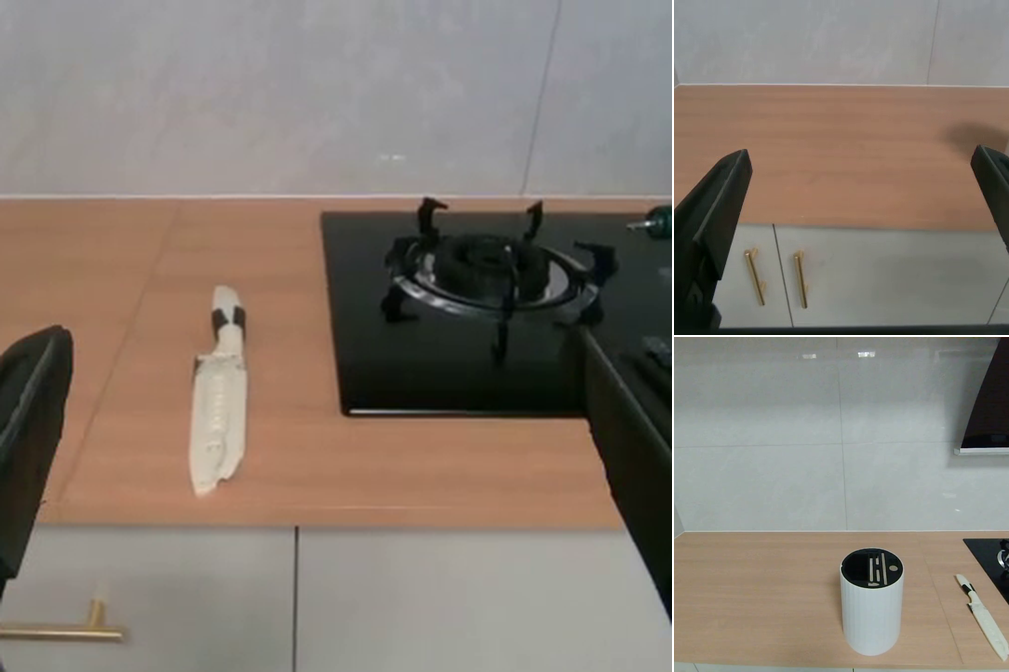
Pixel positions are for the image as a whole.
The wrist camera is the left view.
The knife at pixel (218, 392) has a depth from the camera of 0.46 m.
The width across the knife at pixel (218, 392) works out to 0.04 m.
